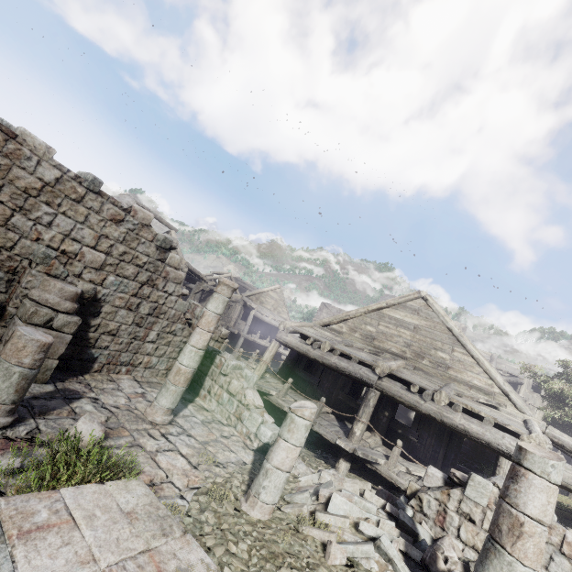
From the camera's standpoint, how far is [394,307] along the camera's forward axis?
1292 centimetres

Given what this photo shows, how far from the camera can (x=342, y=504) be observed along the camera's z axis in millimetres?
5935

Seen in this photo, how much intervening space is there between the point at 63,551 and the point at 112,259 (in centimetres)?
644

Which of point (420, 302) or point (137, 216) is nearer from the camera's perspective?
point (137, 216)

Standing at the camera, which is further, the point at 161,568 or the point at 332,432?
the point at 332,432

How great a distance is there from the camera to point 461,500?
19.9 feet

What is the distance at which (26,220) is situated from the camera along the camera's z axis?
248 inches

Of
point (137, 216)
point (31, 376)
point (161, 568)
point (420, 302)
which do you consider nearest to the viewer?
point (161, 568)

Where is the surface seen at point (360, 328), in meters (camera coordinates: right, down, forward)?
(3.41, 1.96, 13.42)

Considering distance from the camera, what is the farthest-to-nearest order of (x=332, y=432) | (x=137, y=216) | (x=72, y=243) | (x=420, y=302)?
(x=420, y=302) > (x=332, y=432) > (x=137, y=216) > (x=72, y=243)

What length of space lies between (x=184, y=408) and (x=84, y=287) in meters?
4.46

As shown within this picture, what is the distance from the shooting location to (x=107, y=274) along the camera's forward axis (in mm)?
7864

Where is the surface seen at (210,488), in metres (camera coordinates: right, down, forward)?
(-1.40, 3.76, 5.45)

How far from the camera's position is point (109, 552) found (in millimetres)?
3159

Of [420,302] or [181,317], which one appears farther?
[420,302]

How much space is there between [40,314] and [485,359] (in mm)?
13246

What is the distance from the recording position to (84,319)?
7703 mm

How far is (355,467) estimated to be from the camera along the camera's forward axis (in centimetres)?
1024

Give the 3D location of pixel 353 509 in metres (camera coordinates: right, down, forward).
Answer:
(1.35, 4.46, 5.89)

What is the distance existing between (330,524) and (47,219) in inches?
340

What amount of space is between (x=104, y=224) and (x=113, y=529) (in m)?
6.55

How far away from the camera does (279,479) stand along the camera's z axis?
5.45 meters

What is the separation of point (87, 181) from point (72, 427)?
5.42 m
